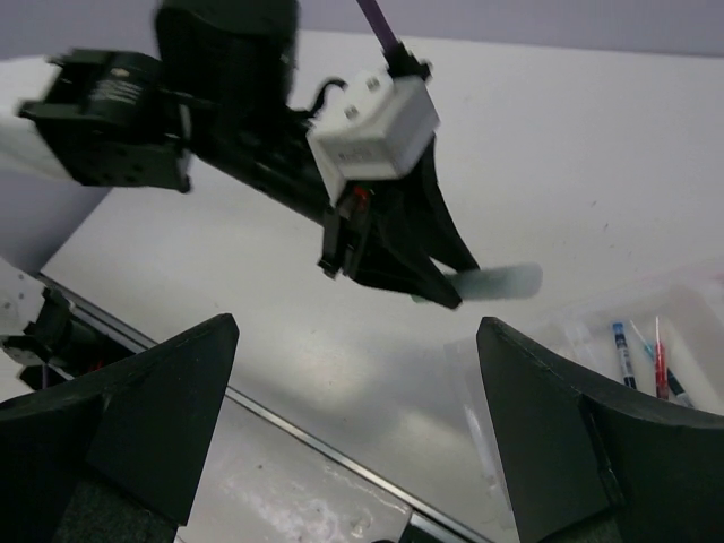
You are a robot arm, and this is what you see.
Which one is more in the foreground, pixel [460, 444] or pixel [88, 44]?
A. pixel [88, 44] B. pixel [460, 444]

B

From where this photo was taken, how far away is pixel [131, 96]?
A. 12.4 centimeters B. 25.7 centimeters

B

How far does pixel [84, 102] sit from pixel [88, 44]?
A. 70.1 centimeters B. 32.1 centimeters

A

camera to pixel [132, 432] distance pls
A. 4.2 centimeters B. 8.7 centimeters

B

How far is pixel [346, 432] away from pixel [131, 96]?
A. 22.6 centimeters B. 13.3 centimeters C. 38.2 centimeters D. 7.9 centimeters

C

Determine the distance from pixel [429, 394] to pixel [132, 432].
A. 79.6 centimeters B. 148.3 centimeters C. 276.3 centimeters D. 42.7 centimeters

D

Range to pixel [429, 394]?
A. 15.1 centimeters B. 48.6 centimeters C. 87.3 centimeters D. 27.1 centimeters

B

